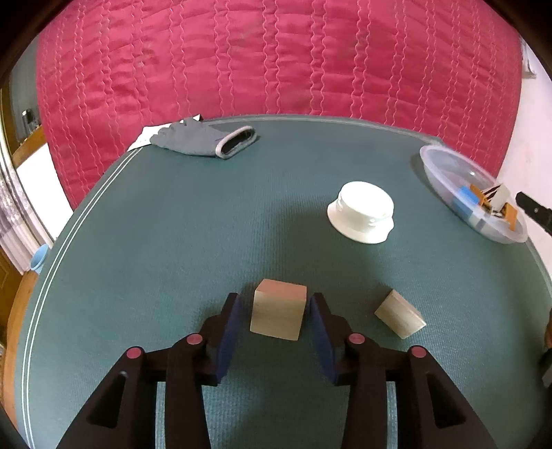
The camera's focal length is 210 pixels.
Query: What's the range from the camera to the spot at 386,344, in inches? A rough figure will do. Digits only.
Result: 4
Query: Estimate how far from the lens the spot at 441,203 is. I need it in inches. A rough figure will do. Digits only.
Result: 8
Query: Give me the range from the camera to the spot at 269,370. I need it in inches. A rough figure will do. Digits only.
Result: 4
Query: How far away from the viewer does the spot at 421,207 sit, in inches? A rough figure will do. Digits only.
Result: 8
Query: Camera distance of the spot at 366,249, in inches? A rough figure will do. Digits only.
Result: 6
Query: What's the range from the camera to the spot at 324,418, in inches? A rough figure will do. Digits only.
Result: 3
